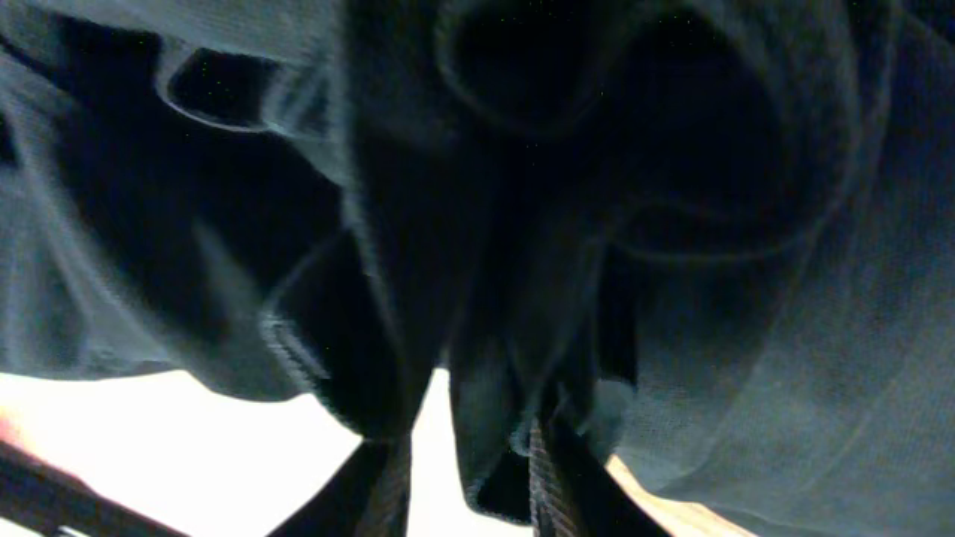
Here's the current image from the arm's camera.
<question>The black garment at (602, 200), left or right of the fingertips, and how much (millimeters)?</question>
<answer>25 mm right.</answer>
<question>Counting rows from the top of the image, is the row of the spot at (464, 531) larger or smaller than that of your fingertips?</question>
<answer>Larger.</answer>
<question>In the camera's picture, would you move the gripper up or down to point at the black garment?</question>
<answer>Up.</answer>
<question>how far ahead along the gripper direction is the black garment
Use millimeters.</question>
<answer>18 mm.</answer>
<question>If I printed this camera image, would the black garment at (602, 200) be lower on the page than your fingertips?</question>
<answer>No.</answer>
